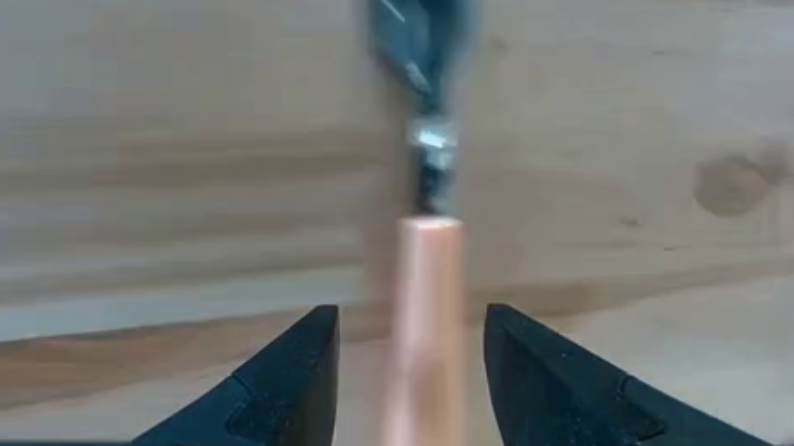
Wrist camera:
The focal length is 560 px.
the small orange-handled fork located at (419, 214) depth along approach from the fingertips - 25 mm
